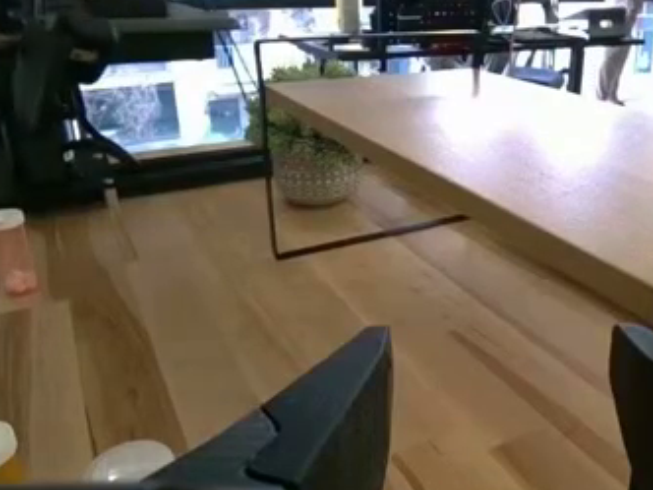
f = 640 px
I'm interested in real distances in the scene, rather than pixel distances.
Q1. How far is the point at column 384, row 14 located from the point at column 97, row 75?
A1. 196.4 cm

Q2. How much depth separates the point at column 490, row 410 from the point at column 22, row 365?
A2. 8.0 cm

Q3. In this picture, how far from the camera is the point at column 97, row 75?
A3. 58.3 cm

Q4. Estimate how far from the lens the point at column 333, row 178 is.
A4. 65.3 cm

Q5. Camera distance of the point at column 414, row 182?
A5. 30.3 cm

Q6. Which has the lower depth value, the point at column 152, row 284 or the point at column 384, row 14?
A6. the point at column 152, row 284

